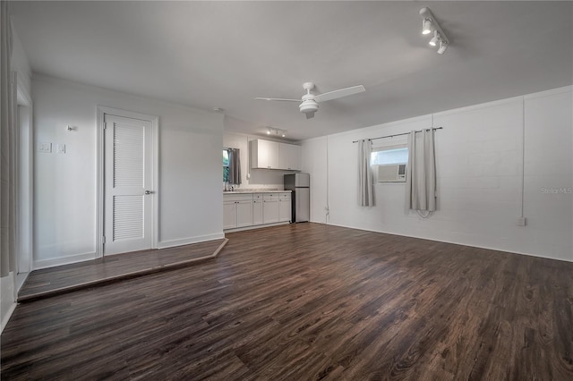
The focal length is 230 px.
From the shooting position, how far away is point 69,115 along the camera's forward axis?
314cm

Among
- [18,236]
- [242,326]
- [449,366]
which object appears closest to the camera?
[449,366]

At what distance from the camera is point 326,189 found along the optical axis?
6617 mm

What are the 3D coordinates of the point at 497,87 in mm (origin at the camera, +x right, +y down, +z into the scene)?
(3017, -1479, 3324)

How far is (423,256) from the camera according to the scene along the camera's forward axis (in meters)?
3.55

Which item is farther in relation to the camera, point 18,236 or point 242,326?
point 18,236

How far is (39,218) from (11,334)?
1.79 meters

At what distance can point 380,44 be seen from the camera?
2.29 metres

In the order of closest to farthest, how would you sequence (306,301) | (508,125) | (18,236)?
(306,301) → (18,236) → (508,125)

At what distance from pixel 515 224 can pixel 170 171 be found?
5741 mm

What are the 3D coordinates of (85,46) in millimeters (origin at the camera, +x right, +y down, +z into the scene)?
(-2026, -1448, 2342)

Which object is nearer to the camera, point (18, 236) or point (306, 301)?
point (306, 301)

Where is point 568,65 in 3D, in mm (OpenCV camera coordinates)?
(3307, -1467, 2729)

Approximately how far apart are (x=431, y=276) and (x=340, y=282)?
1119 millimetres

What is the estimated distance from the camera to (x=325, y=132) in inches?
243

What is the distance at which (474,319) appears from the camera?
1876 millimetres

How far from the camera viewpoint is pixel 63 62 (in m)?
2.63

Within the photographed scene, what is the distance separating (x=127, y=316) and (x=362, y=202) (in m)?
4.87

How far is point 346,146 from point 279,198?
226 cm

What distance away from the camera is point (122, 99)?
353cm

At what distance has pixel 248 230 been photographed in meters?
5.72

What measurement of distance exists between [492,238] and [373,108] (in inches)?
118

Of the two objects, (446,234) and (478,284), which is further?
(446,234)
